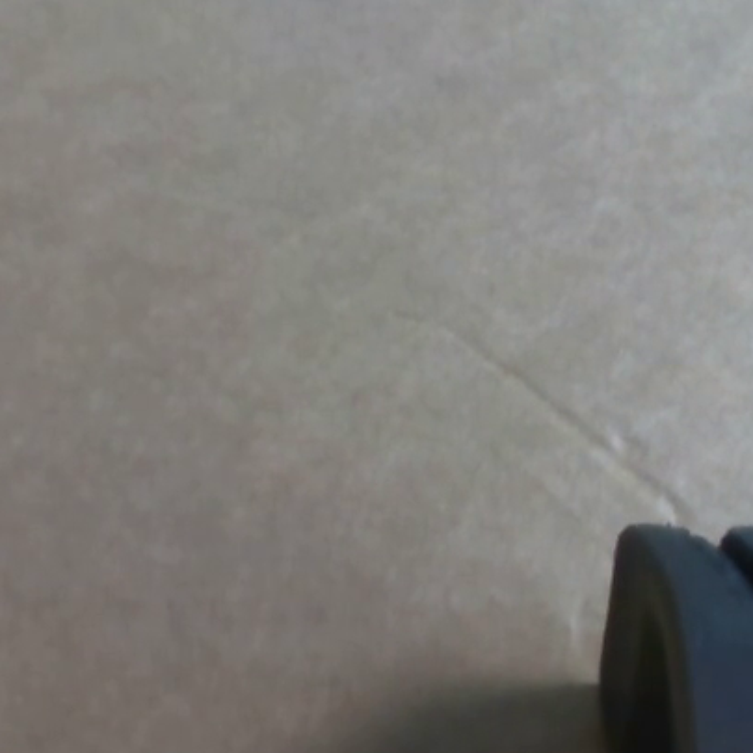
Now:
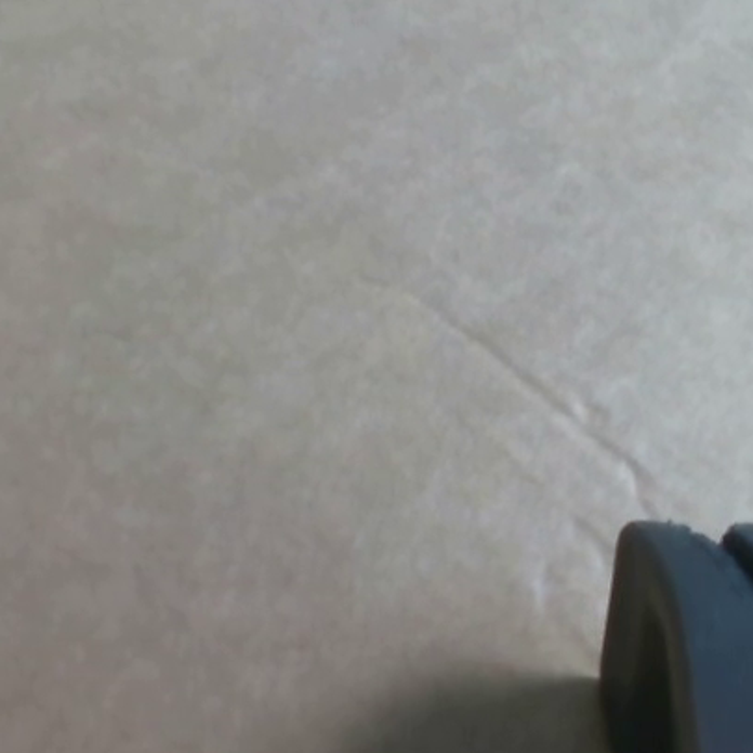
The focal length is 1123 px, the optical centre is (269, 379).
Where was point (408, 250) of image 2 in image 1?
[442, 285]
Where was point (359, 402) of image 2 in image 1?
[393, 437]
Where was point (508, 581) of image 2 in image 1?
[543, 617]
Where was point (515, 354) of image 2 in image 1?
[551, 388]
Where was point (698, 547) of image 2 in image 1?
on the gripper
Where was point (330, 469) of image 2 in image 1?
[363, 504]
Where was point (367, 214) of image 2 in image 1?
[401, 251]
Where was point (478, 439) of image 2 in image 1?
[513, 474]
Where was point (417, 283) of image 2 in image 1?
[451, 318]
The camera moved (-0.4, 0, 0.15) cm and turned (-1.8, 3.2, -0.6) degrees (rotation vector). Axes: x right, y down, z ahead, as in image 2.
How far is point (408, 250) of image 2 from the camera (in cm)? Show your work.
In image 1: (442, 285)
Lens distortion: small
With the camera's turn undone = (442, 285) rotated by (1.8, -3.2, 0.6) degrees = (380, 252)
Disparity in x = 380 − 408 = -28 px
Pixels from centre = 380 − 269 = 111 px
Depth = (focal length × move right − pixels from centre × move ahead) / disparity = (1123 × (-0.4) − 111 × 0.15) / (-28) = (-449.2 − 16.65) / (-28) = -465.85 / (-28) = 16.6 cm
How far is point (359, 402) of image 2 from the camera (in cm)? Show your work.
In image 1: (393, 437)
Lens distortion: small
With the camera's turn undone = (393, 437) rotated by (1.8, -3.2, 0.6) degrees = (329, 402)
Disparity in x = 329 − 359 = -30 px
Pixels from centre = 329 − 269 = 60 px
Depth = (focal length × move right − pixels from centre × move ahead) / disparity = (1123 × (-0.4) − 60 × 0.15) / (-30) = (-449.2 − 9) / (-30) = -458.2 / (-30) = 15.3 cm
